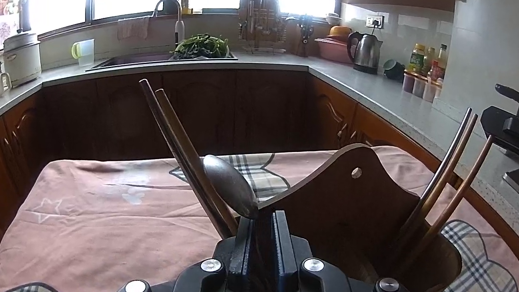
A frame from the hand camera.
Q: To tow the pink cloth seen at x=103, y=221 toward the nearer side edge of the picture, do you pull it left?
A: yes
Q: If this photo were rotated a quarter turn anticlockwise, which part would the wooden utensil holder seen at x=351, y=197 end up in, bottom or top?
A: top
